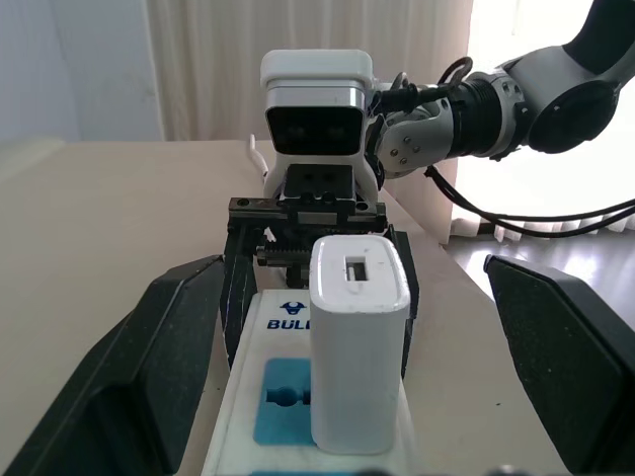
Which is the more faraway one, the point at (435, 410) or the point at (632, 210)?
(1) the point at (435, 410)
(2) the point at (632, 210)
2

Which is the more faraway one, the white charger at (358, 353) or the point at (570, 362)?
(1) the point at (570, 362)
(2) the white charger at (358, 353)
2

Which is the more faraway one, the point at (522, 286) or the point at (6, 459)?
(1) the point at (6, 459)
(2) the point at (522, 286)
1

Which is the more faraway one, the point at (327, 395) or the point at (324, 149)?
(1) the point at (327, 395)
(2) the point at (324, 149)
2

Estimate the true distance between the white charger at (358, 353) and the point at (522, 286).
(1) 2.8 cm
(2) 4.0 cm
2

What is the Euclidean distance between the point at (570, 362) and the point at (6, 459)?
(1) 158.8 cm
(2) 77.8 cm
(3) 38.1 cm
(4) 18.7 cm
4

